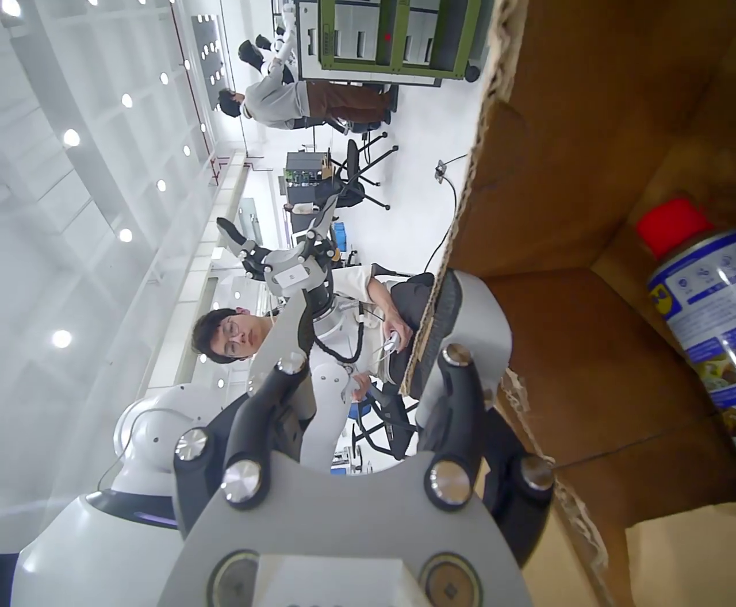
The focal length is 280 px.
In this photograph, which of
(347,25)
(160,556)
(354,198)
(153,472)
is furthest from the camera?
(354,198)

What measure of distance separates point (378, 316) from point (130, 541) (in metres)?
0.860

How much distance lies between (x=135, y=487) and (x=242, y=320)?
61.8cm

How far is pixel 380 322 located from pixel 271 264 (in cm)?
73.8

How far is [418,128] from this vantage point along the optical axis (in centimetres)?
207.7

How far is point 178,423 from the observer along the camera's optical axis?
13.80 inches

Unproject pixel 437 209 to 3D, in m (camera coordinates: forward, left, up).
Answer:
(1.919, -0.569, 0.584)

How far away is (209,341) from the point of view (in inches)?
34.68

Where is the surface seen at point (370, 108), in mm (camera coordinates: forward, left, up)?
(2393, -129, 1639)

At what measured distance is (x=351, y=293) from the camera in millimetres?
1064

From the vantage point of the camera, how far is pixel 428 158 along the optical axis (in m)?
1.975

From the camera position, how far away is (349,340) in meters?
1.014

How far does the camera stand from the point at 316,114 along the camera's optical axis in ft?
7.899

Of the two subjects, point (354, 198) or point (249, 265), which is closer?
point (249, 265)

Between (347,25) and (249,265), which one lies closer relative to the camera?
(249,265)

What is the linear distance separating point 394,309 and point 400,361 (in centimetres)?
18.7

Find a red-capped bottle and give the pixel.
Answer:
(689, 299)

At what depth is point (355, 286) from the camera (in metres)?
1.056
